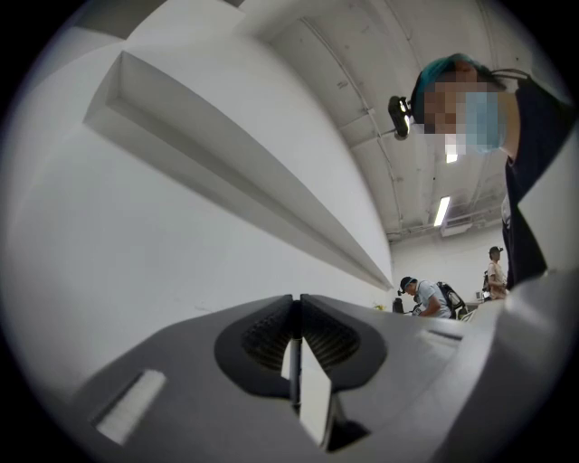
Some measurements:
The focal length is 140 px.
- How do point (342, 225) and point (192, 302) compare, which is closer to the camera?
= point (192, 302)
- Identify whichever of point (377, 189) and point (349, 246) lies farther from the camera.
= point (377, 189)
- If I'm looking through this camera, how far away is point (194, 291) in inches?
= 11.4
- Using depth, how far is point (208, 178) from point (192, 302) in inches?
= 14.3
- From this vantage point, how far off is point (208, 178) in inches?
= 14.9
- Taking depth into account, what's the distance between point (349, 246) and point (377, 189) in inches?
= 85.5
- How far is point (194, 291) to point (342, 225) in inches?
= 26.2
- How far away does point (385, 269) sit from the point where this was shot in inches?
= 76.3
